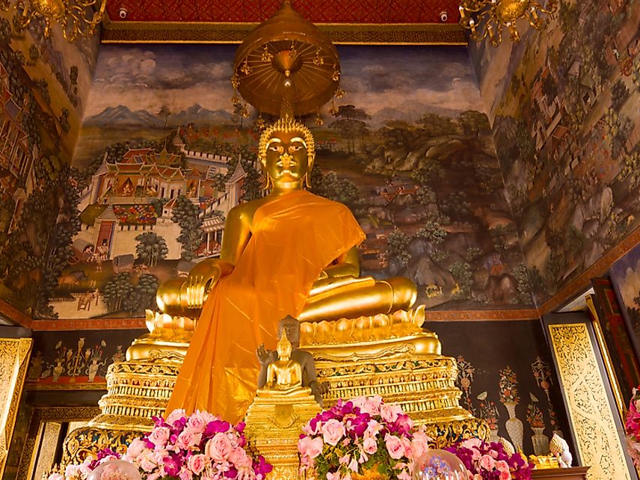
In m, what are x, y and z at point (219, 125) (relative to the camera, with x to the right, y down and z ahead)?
(-1.38, -1.57, 7.02)

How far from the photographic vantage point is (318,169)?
6.66 meters

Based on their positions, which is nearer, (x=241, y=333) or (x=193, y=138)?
(x=241, y=333)

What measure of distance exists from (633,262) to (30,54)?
21.4 feet

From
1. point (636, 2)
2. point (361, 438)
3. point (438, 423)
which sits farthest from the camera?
point (636, 2)

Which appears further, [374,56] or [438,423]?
[374,56]

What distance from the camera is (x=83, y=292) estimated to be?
5.70 metres

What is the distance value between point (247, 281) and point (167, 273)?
2422 millimetres

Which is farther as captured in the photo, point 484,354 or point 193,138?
point 193,138

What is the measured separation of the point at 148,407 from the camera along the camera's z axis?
3.28 metres

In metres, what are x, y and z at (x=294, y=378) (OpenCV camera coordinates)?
(-0.14, 0.74, 2.73)

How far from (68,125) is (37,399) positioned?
136 inches

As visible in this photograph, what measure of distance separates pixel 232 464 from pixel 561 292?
4.12 m

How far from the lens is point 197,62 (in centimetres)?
756

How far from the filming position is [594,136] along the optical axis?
4.86 metres

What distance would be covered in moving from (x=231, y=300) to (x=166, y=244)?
2950 millimetres

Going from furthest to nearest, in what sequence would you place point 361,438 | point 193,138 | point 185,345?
point 193,138 > point 185,345 > point 361,438

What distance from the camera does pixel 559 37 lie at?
5.48 metres

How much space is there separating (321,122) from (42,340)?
424cm

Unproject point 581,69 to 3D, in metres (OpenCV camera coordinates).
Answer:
(2.57, -1.67, 5.07)

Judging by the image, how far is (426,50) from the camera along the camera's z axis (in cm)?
785

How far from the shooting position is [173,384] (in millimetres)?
3404

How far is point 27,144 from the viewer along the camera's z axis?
5677mm
